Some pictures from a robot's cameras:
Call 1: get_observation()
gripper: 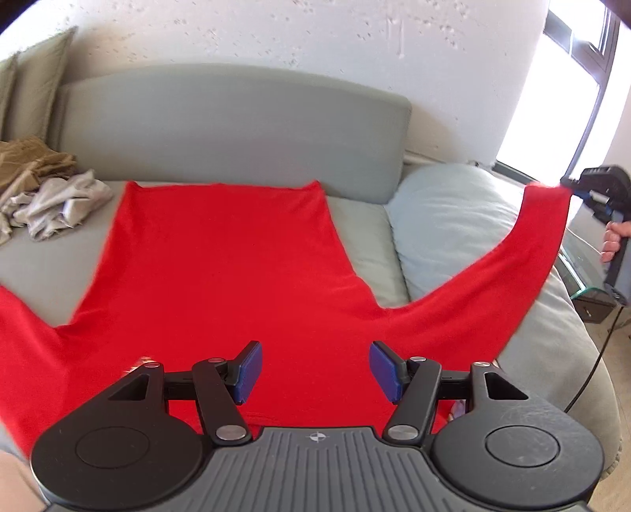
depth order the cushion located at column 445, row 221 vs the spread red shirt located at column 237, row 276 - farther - the cushion
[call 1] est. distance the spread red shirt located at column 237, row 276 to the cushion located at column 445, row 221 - 36 cm
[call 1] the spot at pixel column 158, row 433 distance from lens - 5 cm
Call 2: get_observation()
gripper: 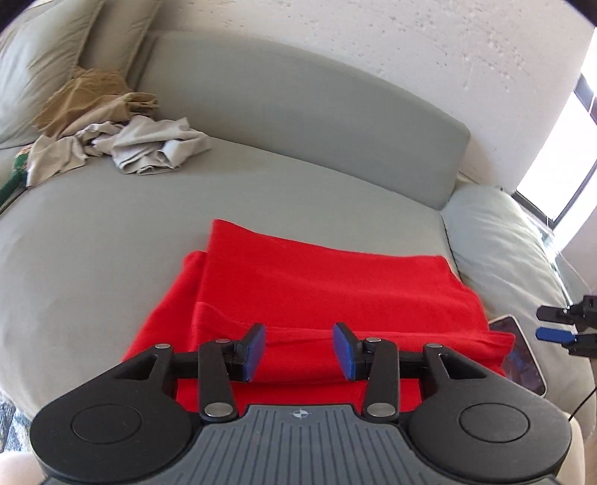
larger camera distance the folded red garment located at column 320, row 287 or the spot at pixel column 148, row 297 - the folded red garment located at column 320, row 287
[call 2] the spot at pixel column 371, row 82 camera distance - 51 cm
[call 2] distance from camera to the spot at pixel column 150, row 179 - 37 cm
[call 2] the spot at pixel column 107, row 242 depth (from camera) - 26 cm
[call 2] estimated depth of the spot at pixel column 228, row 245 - 30 cm
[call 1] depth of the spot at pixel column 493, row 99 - 58 cm
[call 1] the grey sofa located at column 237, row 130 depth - 52 cm
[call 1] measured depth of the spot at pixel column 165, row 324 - 28 cm
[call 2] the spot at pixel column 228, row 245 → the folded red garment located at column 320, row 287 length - 11 cm
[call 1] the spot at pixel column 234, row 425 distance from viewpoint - 6 cm
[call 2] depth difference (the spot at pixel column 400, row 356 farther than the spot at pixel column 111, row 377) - 3 cm
